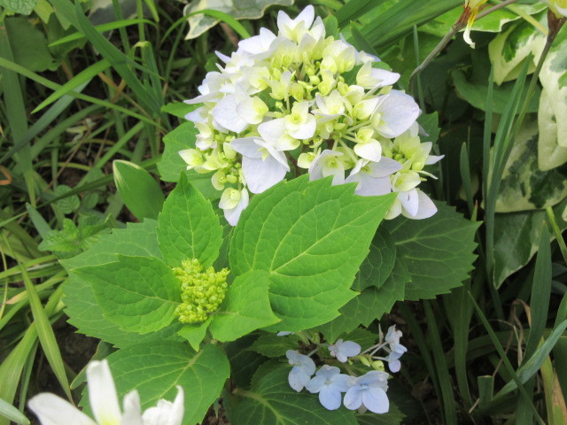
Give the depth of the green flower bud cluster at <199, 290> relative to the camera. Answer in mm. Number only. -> 414
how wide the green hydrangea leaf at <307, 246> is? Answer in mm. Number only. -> 78
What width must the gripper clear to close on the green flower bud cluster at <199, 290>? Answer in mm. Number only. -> 29
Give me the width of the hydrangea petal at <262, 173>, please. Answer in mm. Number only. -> 21
